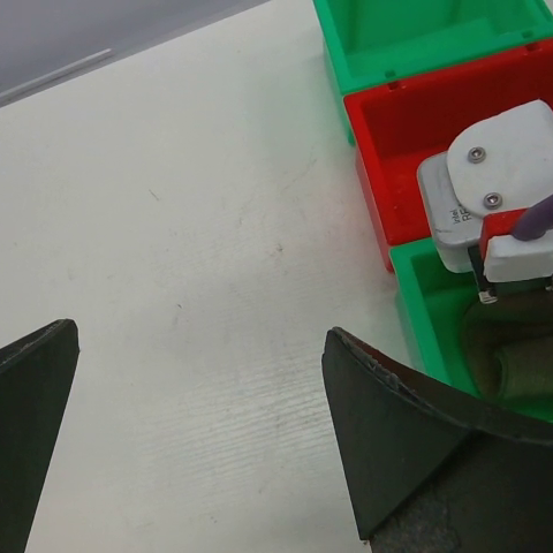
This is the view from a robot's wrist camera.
How far away from the viewer does the sock located at (x=527, y=357) sit? Give it in meters. Answer: 0.272 metres
Where's the sock located at (x=527, y=357) relative to the claw, left or right? Answer: Right
